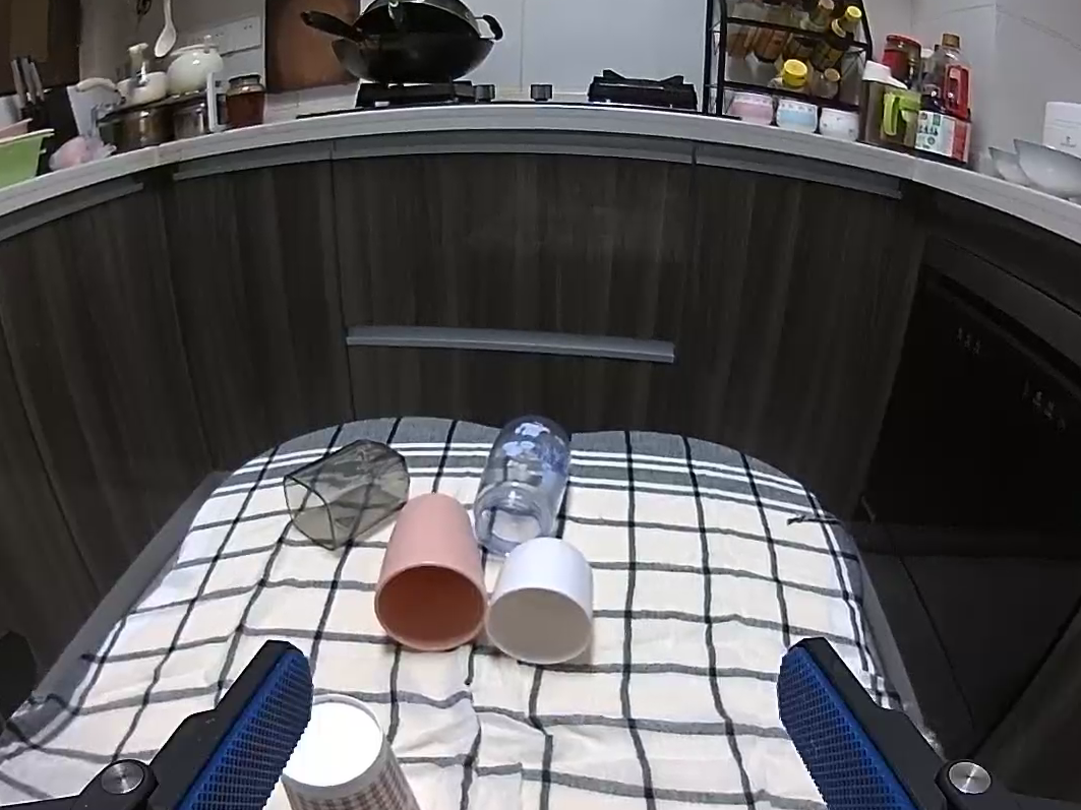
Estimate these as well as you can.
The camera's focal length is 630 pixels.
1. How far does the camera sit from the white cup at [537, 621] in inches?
15.5 in
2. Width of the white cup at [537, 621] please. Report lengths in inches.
2.5 in
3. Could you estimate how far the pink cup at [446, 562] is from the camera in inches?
15.4 in
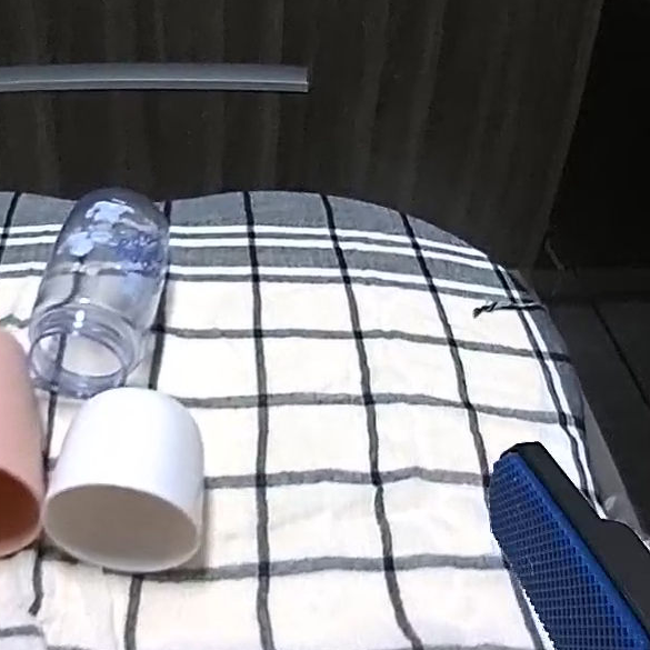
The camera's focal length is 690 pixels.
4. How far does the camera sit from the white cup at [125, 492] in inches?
10.2 in
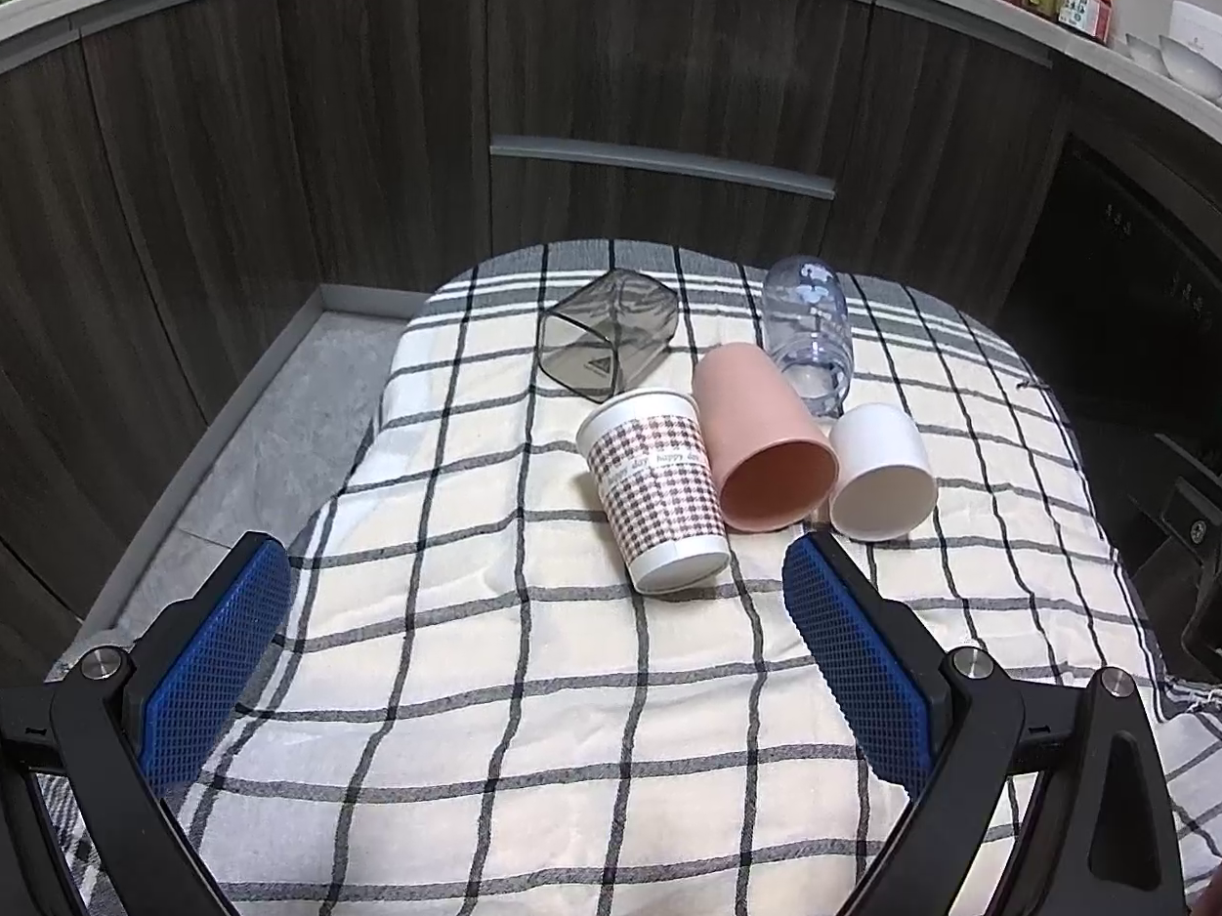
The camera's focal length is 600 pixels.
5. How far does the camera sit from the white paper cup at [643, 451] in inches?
11.9 in
